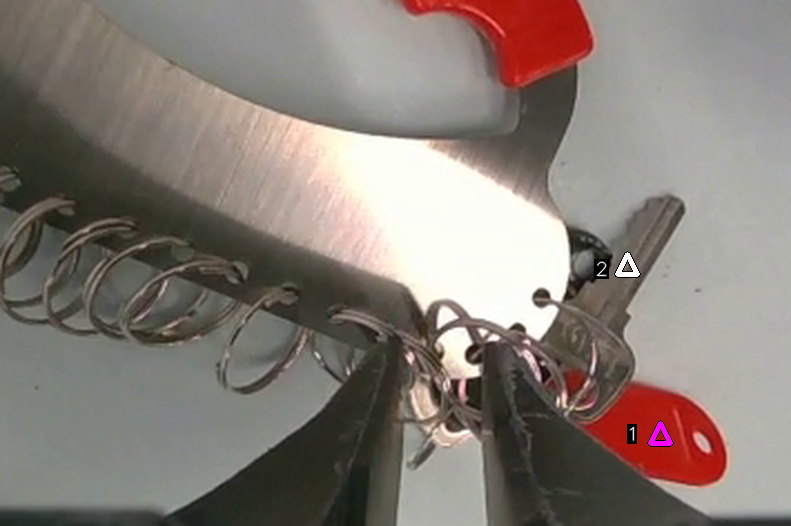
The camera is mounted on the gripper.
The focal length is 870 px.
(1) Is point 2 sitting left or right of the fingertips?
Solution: right
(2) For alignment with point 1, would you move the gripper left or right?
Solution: right
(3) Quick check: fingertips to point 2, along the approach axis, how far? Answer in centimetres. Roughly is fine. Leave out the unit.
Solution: 4
